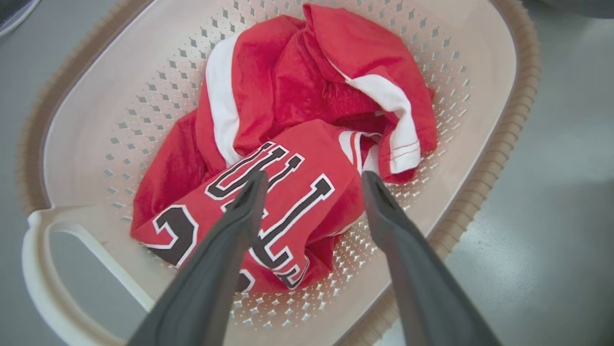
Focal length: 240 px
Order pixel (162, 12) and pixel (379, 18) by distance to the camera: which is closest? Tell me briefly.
Pixel (162, 12), I think.

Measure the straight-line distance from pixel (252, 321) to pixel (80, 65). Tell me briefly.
Roughly 0.185 m.

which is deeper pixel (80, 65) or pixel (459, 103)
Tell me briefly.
Pixel (459, 103) sits farther back.

